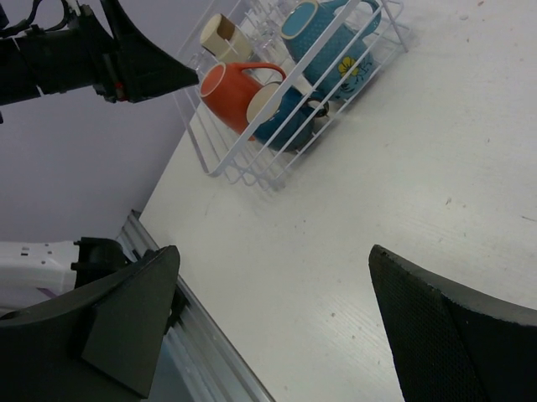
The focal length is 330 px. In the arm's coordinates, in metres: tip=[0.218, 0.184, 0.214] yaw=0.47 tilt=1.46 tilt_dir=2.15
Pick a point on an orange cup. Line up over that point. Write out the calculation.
Orange cup: at (228, 90)
Going straight down, the gripper lands at: (435, 316)
Gap right in the image ≈ -0.155 m
Gap up in the image ≈ 0.295 m
Image right, in the arm's axes = (cos(yaw), sin(yaw)) = (cos(0.47), sin(0.47)) = (0.892, 0.453)
Image up, in the arm's axes = (-sin(yaw), cos(yaw)) = (-0.453, 0.892)
Move = gap right × image right + gap up × image up = -0.155 × (0.892, 0.453) + 0.295 × (-0.453, 0.892) = (-0.272, 0.193) m
Target = tip + move = (0.218, 0.184) + (-0.272, 0.193) = (-0.054, 0.377) m
Length of the move = √((-0.272)² + 0.193²) = 0.334 m
Lined up before moving (within 0.02 m)? 0.334 ≥ 0.02, so no
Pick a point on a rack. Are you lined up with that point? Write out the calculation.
Rack: at (236, 148)
Going straight down, the gripper lands at: (435, 316)
Gap right in the image ≈ -0.136 m
Gap up in the image ≈ 0.187 m
Image right, in the arm's axes = (cos(yaw), sin(yaw)) = (cos(0.47), sin(0.47)) = (0.892, 0.453)
Image up, in the arm's axes = (-sin(yaw), cos(yaw)) = (-0.453, 0.892)
Move = gap right × image right + gap up × image up = -0.136 × (0.892, 0.453) + 0.187 × (-0.453, 0.892) = (-0.206, 0.105) m
Target = tip + move = (0.218, 0.184) + (-0.206, 0.105) = (0.012, 0.289) m
Length of the move = √((-0.206)² + 0.105²) = 0.231 m
Lined up (within 0.02 m)? 0.231 ≥ 0.02, so no
